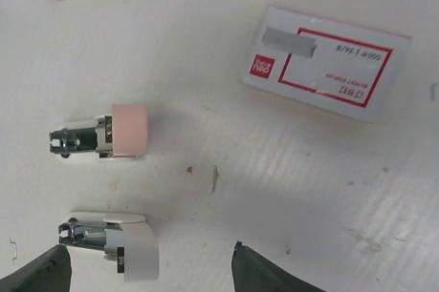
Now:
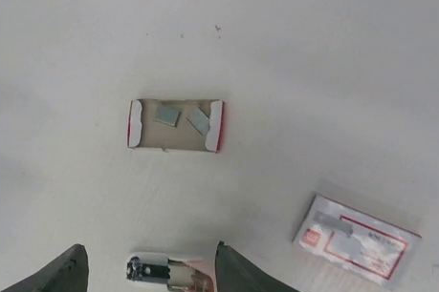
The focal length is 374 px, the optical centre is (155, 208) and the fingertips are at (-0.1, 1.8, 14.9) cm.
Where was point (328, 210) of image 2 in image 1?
[282, 24]
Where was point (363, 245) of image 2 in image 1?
[331, 64]
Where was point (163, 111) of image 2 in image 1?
out of view
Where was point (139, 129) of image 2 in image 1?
out of view
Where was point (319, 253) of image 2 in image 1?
[274, 87]
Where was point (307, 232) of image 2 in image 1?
[256, 59]
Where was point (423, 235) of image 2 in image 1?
[413, 35]
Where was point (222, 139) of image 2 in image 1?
out of view
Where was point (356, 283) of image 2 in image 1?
[324, 124]
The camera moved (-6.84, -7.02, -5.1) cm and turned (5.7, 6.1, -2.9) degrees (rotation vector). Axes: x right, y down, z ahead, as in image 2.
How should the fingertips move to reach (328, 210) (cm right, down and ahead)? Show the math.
In image 1: (282, 24)
Lens distortion: small
Without the rotation = (282, 24) rotated by (-5.7, -6.1, 2.9) degrees = (242, 78)
Disparity in y = 78 − 210 = -132 px
Pixels from centre = 78 − 208 = -130 px
Depth = (focal length × move down − pixels from centre × move ahead) / disparity = (374 × (-7.02) − (-130) × (-5.1)) / (-132) = (-2625.48 − 663) / (-132) = -3288.48 / (-132) = 24.9 cm
Right of the camera = (x − centre x) × depth / focal length = (328 − 155) × 24.9 / 374 = 11.5 cm
Down from the camera = (y − centre y) × depth / focal length = (210 − 208) × 24.9 / 374 = 0.1 cm
From the fingertips = (right, down, depth) − fingertips = (11.5, 0.1, 24.9) − (-0.1, 1.8, 14.9) = (11.6, -1.7, 10.0) cm
Between the fingers? no
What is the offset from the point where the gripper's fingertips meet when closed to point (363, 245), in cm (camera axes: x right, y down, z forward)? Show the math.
In image 1: (331, 64)
Lens distortion: small
Without the rotation = (331, 64) rotated by (-5.7, -6.1, 2.9) degrees = (286, 118)
Disparity in y = 118 − 245 = -127 px
Pixels from centre = 118 − 208 = -90 px
Depth = (focal length × move down − pixels from centre × move ahead) / disparity = (374 × (-7.02) − (-90) × (-5.1)) / (-127) = (-2625.48 − 459) / (-127) = -3084.48 / (-127) = 24.3 cm
Right of the camera ≈ 13.7 cm
Down from the camera ≈ 2.4 cm
From the fingertips = (right, down, depth) − fingertips = (13.7, 2.4, 24.3) − (-0.1, 1.8, 14.9) = (13.8, 0.6, 9.4) cm
Between the fingers? no
